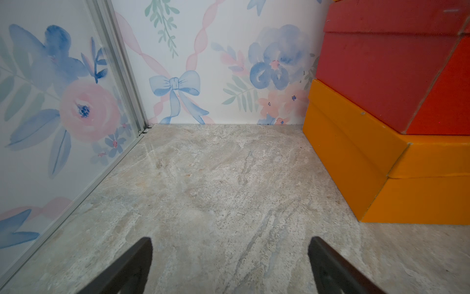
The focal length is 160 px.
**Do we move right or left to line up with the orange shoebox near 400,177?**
Relative to my fingers, the orange shoebox near 400,177 is on my right.

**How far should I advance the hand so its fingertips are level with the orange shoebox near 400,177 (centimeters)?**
The fingertips would draw level with the orange shoebox near 400,177 after a forward move of 8.0 cm.

